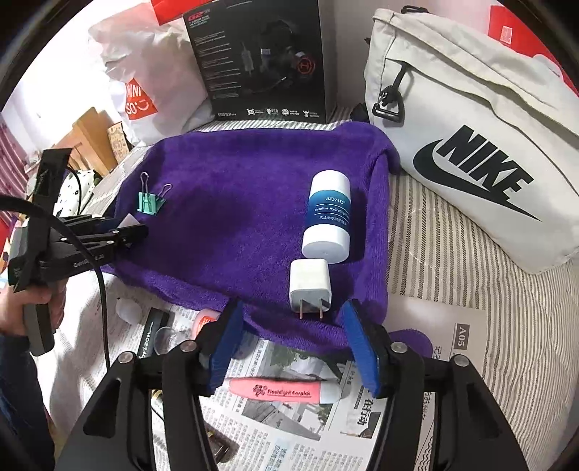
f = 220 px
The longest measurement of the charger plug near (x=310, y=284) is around 1.5 inches.
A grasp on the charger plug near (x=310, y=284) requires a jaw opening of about 1.0 inches.
